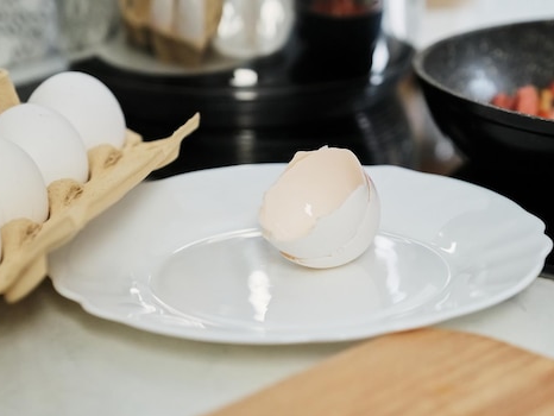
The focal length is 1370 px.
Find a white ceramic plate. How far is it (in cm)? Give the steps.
Position in the image: (274, 296)
Endpoints: (49, 268), (552, 246)
Size in the image = √((552 - 49)² + (268 - 246)²) = 503 px
Actual size ≈ 23.5 cm
Distance = focal length · actual size / size in the image = 1370 · 23.5 / 503 = 64.0 cm
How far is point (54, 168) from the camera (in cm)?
64.7
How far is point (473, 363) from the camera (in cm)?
56.3
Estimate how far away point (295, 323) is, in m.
0.589
